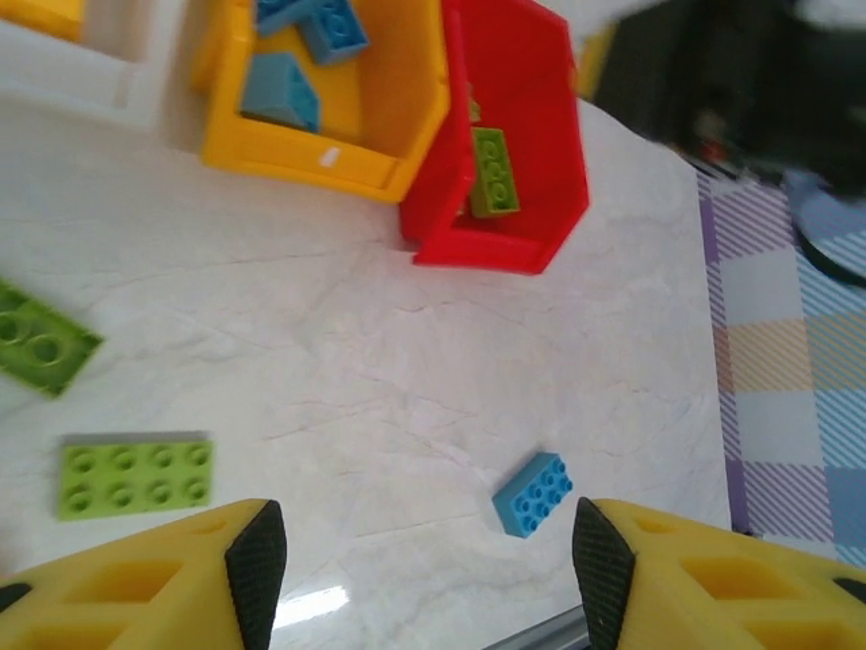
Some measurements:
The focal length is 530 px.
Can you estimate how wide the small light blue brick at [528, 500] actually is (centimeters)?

3.6 centimeters

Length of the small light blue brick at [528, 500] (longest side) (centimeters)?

6.7 centimeters

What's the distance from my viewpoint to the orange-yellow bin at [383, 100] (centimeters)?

32.6 centimeters

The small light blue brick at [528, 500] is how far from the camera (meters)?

0.381 meters

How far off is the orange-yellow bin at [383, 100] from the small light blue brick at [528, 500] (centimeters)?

28.7 centimeters

